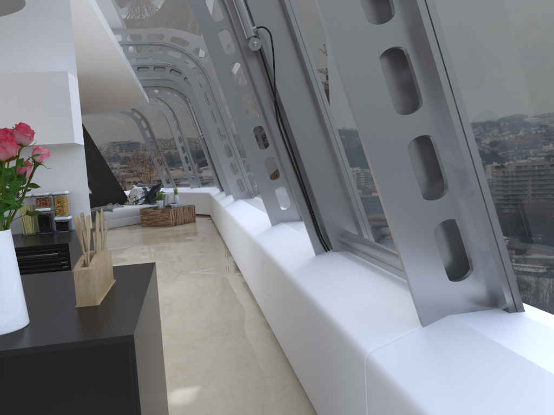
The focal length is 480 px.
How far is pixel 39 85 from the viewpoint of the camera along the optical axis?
3.41 meters

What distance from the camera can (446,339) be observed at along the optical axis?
4.92ft

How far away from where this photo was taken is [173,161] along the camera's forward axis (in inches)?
552

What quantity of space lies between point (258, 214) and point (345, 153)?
2898mm

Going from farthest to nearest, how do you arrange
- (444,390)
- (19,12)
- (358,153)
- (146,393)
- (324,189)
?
(19,12)
(324,189)
(358,153)
(146,393)
(444,390)

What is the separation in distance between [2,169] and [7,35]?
298 cm

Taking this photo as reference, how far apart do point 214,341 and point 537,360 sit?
263 cm

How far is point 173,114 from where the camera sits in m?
12.9

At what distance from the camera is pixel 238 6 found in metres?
2.62

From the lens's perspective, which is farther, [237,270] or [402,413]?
[237,270]

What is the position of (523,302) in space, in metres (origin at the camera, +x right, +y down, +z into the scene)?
(0.80, 0.31, 1.56)

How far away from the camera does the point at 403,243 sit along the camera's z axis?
1.58 m

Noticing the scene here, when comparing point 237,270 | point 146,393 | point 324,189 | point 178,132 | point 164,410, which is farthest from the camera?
point 178,132

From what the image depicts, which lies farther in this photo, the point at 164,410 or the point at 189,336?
the point at 189,336

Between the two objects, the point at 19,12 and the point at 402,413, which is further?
the point at 19,12

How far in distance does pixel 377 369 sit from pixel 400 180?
0.61 meters

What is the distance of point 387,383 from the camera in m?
1.42

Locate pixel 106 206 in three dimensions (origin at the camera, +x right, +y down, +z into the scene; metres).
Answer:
(-4.00, -0.02, 11.28)

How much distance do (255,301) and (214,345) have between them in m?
1.09

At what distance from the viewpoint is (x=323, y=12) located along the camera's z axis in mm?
1472

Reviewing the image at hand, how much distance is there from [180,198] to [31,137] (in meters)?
12.3

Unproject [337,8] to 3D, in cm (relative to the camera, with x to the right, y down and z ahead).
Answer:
(19, -61, 148)

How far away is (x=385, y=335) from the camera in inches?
65.7
